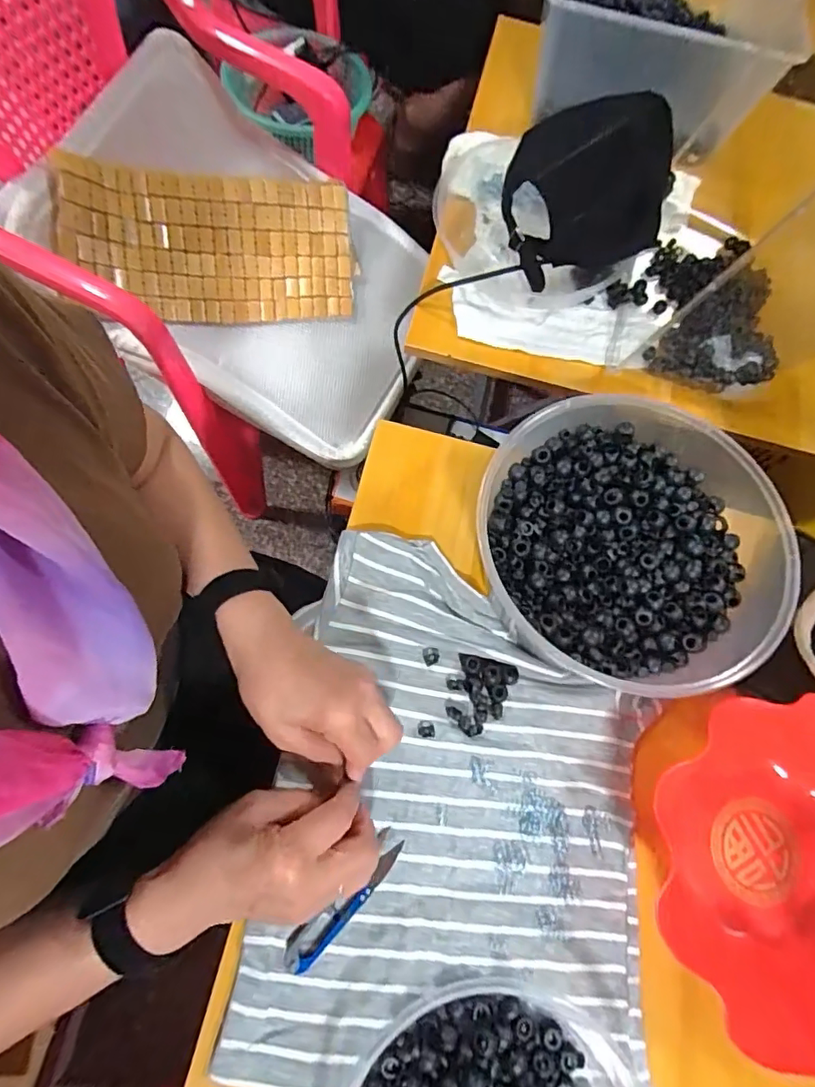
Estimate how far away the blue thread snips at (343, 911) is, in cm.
37.3
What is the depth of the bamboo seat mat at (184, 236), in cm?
70.8
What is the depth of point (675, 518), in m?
0.374
